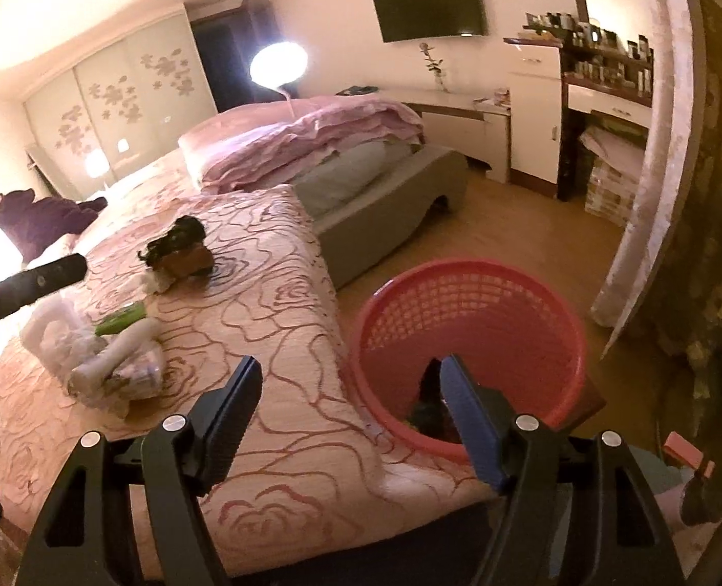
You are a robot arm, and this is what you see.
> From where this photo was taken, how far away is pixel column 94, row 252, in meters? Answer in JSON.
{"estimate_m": 0.492}
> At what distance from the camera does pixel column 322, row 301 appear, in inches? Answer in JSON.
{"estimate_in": 11.4}
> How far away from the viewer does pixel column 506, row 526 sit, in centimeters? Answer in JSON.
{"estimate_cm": 4.4}
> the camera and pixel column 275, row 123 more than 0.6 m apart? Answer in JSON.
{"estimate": true}
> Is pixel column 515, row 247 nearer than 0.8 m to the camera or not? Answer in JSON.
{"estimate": false}
